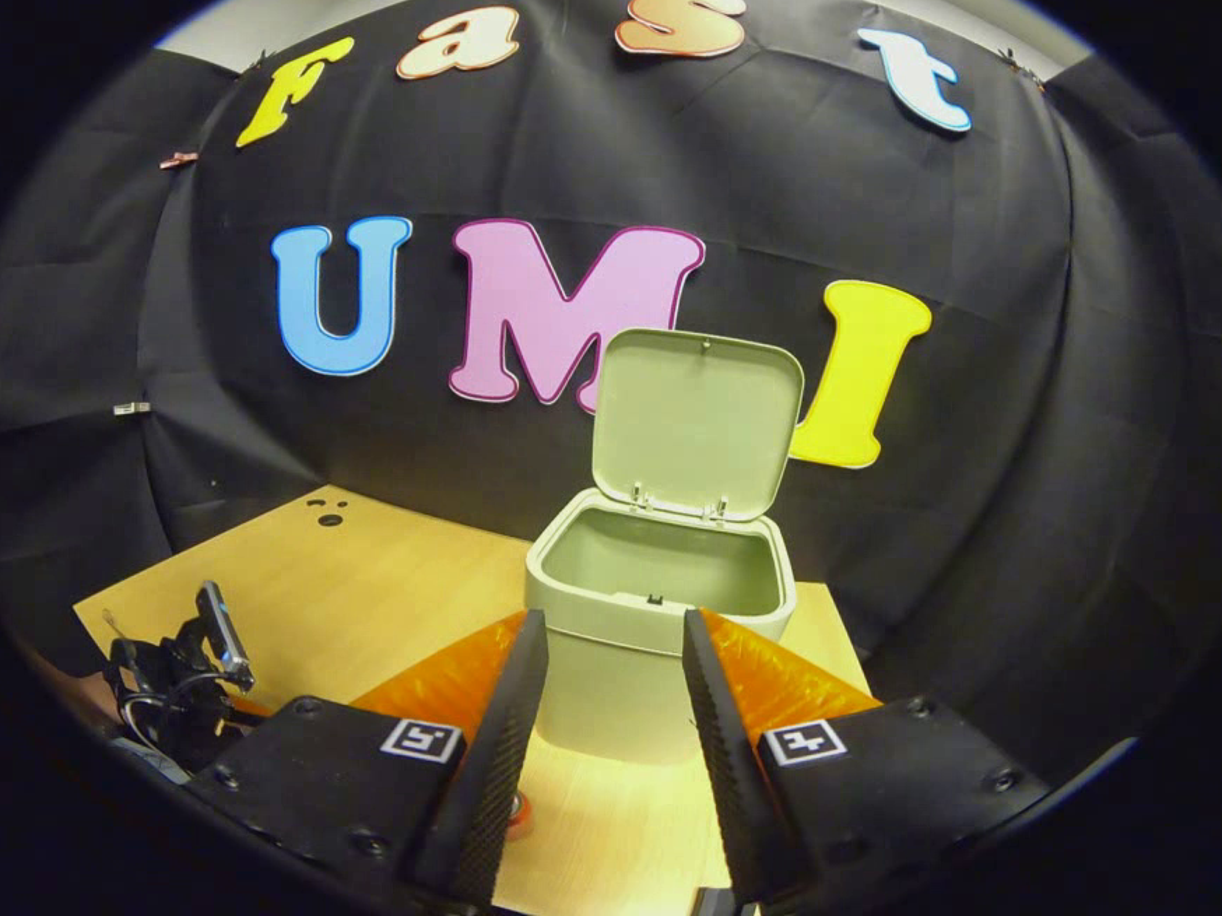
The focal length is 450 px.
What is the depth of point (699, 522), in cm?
44.1
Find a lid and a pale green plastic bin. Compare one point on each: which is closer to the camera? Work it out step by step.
Lid: pixel (701, 393), depth ≈ 41.5 cm
Pale green plastic bin: pixel (656, 547), depth ≈ 48.3 cm
Comparison: 41.5 < 48.3
Closer to the camera: lid
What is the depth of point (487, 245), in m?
0.564
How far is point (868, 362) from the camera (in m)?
0.536
